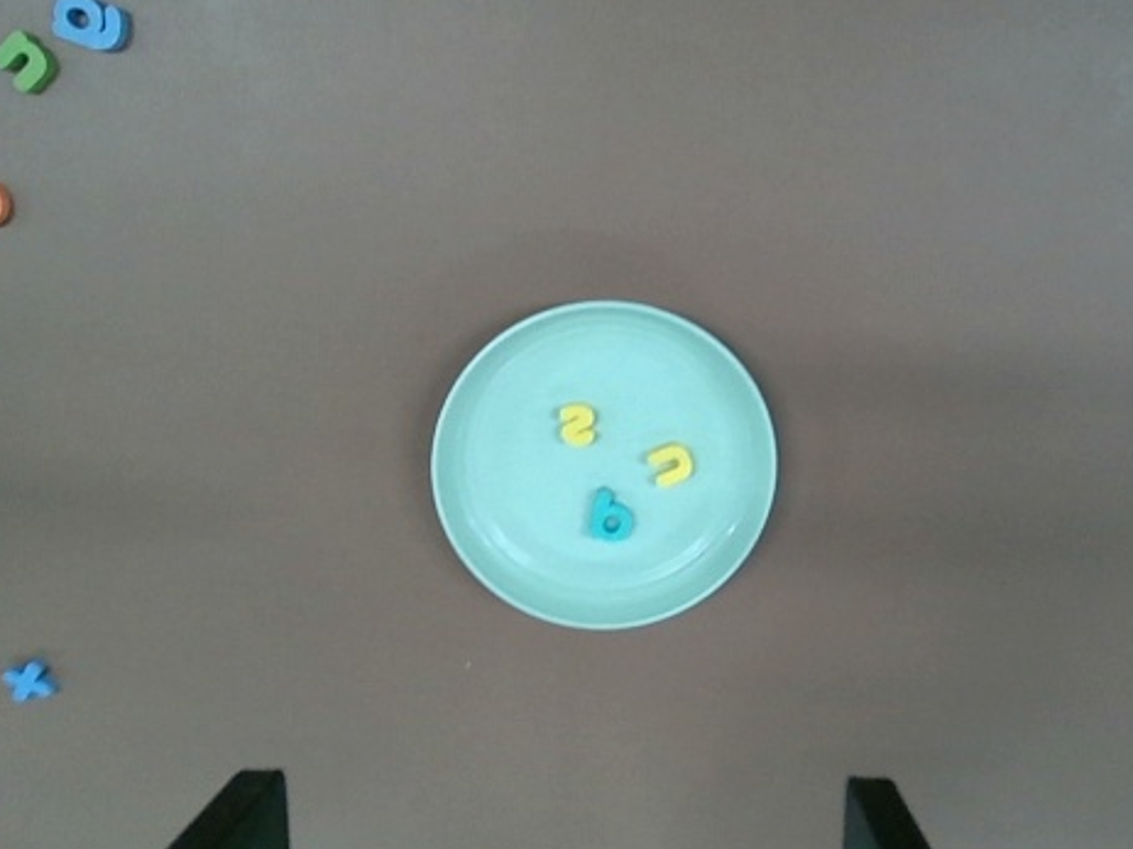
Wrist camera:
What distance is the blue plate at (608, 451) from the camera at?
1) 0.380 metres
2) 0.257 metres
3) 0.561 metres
3
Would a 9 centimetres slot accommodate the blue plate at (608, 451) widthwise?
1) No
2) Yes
1
